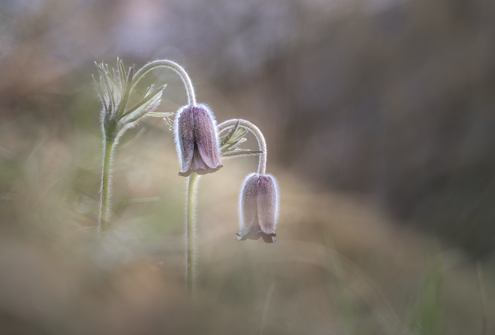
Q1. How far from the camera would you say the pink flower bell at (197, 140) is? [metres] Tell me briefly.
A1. Looking through the camera, the pink flower bell at (197, 140) is about 0.146 m away.

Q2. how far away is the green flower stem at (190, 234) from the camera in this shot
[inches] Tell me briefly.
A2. The green flower stem at (190, 234) is at a depth of 5.3 in.

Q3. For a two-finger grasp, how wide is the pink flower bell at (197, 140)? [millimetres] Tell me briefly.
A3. The estimated width of the pink flower bell at (197, 140) is 18 mm.

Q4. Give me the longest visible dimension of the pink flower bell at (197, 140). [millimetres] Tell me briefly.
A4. Judging from the image, the pink flower bell at (197, 140) is about 29 mm long.

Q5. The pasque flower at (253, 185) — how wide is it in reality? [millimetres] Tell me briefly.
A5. The pasque flower at (253, 185) is approximately 16 mm in width.

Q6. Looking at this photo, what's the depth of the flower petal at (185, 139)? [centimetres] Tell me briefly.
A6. From where the picture was taken, the flower petal at (185, 139) is about 14.6 cm away.

